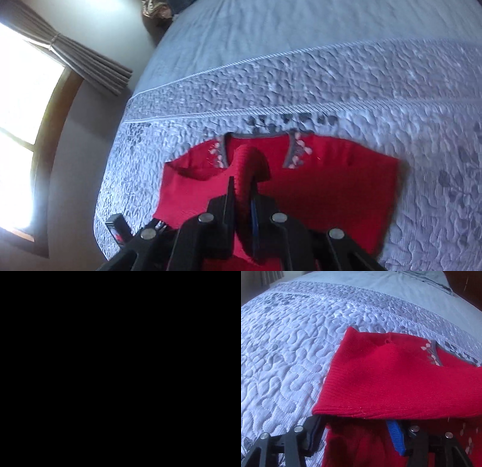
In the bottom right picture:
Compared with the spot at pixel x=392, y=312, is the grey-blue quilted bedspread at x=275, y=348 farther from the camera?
No.
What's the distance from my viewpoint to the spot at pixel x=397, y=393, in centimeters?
Roughly 11.1 centimeters.
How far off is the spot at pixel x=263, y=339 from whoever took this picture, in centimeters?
Roughly 18.6 centimeters.
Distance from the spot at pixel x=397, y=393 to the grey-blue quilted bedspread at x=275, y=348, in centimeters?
Roughly 20.5 centimeters.
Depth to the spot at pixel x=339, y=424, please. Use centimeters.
Roughly 12.1 centimeters.
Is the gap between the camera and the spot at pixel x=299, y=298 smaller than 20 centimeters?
No.
